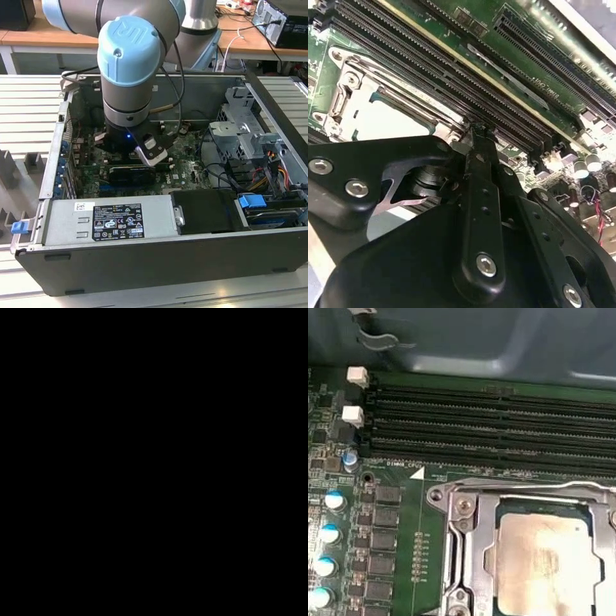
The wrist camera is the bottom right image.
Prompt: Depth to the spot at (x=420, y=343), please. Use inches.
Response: Roughly 7.5 in.

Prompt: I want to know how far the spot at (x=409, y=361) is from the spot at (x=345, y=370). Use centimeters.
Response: About 3.2 cm, straight-line.

